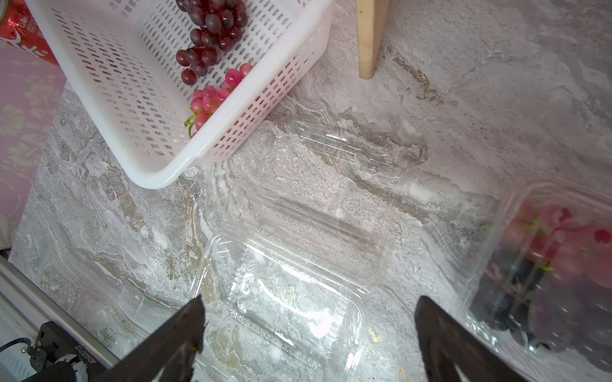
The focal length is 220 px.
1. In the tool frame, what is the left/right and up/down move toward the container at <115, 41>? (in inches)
10.8 inches left, then 4.9 inches up
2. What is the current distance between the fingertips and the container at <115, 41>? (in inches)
about 16.6 inches
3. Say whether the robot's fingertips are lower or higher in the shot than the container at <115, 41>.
lower
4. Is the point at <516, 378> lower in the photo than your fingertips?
yes
